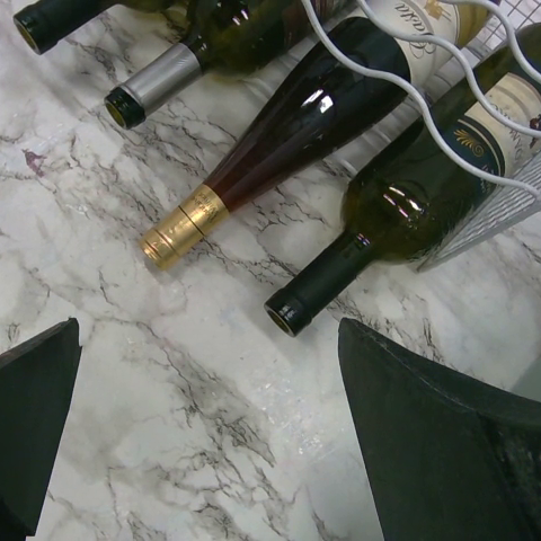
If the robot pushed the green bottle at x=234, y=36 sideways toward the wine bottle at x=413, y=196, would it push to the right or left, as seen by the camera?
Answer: Right.
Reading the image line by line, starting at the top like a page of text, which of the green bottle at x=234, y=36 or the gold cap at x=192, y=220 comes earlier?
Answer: The green bottle.
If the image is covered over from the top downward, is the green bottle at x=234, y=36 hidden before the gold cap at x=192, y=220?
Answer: Yes.
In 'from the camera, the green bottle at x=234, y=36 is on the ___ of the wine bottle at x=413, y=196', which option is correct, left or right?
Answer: Left.
